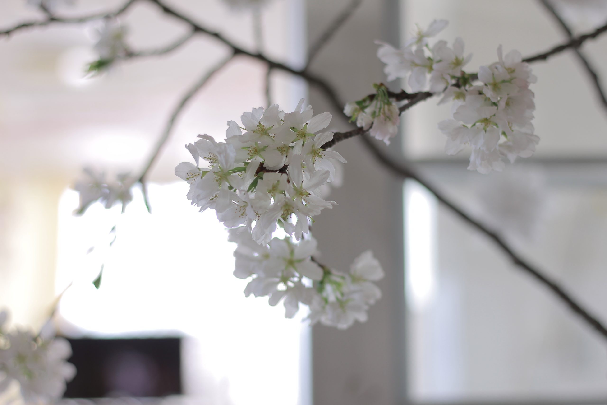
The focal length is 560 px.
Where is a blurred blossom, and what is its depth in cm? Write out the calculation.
Pixel: (103, 190)
Edge pixels: (75, 189), (130, 189)
Apparent span = 130 - 75 = 55 px
Physical span ≈ 5.4 cm
Depth = focal length · physical span / apparent span = 560 · 5.4 / 55 = 55.0 cm
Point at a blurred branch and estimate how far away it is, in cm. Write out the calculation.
Pixel: (175, 118)
Edge pixels: (140, 182), (233, 52)
Apparent span = √((233 - 140)² + (182 - 52)²) = 160 px
Physical span ≈ 15.0 cm
Depth = focal length · physical span / apparent span = 560 · 15.0 / 160 = 52.5 cm
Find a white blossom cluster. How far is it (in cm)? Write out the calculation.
Pixel: (273, 200)
Edge pixels: (240, 118), (326, 323)
Apparent span = √((326 - 240)² + (323 - 118)²) = 222 px
Physical span ≈ 14.2 cm
Depth = focal length · physical span / apparent span = 560 · 14.2 / 222 = 35.8 cm
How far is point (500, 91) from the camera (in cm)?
37.1
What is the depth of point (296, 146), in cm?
35.5
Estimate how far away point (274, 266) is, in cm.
41.7
